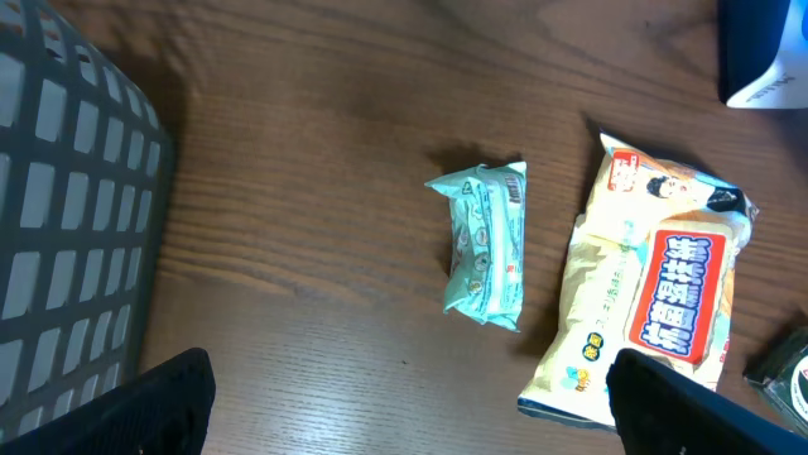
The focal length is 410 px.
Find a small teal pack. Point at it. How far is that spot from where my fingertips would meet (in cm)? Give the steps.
Where the fingertips would meet: pixel (403, 373), depth ~ 9.5 cm
Small teal pack: pixel (484, 190), depth ~ 28.1 cm
Forward = object depth - fingertip depth = 28.1 - 9.5 = 18.6 cm
Right of the fingertips ~ 5.3 cm
Down from the fingertips ~ -6.0 cm
Distance = sqrt(forward**2 + right**2 + down**2) = sqrt(18.6**2 + 5.3**2 + (-6.0)**2) = 20.2 cm
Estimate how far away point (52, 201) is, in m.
0.177
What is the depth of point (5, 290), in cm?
15.7
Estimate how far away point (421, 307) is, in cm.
31.6
